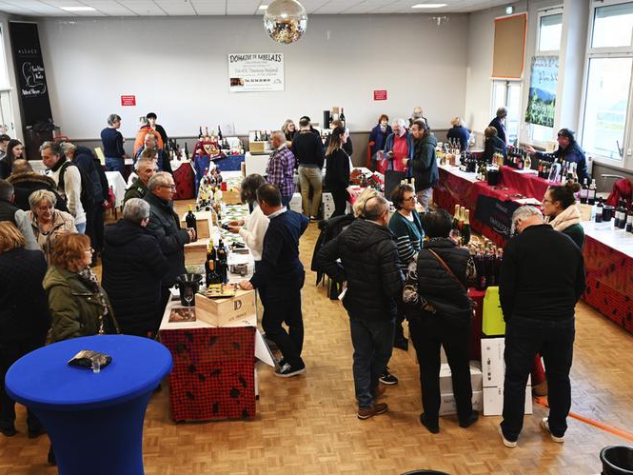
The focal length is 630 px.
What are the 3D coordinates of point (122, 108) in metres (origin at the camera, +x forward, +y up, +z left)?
(13.03, 2.70, 4.05)

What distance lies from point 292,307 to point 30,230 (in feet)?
6.55

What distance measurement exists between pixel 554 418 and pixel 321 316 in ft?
8.31

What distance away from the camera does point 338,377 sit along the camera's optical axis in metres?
4.74

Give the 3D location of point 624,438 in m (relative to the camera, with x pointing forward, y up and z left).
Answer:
(3.89, -1.23, -1.89)

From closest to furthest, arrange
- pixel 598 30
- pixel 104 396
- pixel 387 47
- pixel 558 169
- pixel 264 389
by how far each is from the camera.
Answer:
pixel 104 396, pixel 264 389, pixel 558 169, pixel 598 30, pixel 387 47

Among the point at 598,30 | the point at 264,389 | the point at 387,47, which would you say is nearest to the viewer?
the point at 264,389

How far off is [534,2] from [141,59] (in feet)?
24.9

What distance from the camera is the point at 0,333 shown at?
371 cm

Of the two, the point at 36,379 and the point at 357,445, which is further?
the point at 357,445

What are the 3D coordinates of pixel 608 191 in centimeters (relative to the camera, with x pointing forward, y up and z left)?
(836, 60, -385)

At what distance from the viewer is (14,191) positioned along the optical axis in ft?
17.6

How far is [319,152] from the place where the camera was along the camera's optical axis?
8964 mm

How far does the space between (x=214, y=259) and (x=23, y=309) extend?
128cm

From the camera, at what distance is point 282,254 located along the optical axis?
426 centimetres

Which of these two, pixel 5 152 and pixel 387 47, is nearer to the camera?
pixel 5 152

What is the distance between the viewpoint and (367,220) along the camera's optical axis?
3835 mm

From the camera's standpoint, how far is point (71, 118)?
12988 millimetres

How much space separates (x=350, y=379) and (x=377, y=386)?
0.44 metres

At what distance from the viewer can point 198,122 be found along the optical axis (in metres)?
13.3

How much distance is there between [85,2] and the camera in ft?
31.4

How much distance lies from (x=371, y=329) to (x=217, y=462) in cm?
122

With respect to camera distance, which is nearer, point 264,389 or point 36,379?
point 36,379
